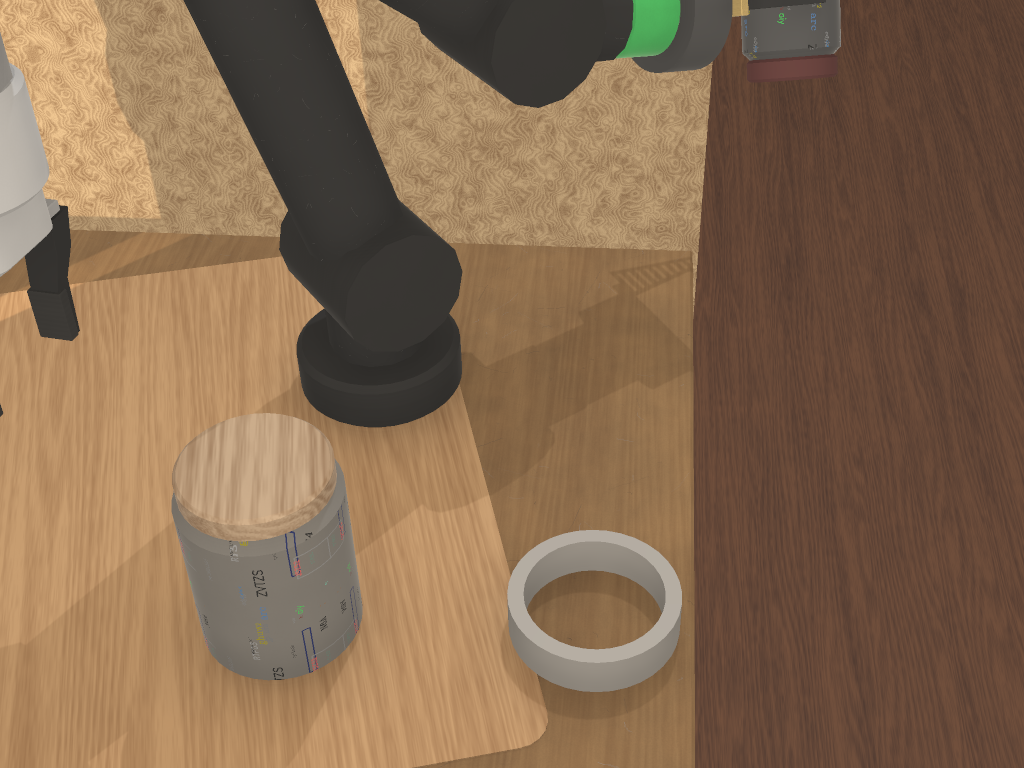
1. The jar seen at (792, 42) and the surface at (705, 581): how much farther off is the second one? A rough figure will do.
approx. 758 millimeters
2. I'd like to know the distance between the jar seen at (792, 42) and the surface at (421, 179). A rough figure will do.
approx. 356 millimeters
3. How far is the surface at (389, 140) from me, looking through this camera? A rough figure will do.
approx. 1142 millimeters
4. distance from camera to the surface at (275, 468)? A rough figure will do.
approx. 689 millimeters
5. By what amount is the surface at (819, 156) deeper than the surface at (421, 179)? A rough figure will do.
approx. 1255 millimeters
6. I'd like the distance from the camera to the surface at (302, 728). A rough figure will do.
approx. 716 millimeters
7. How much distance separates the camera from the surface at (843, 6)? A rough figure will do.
approx. 2859 millimeters
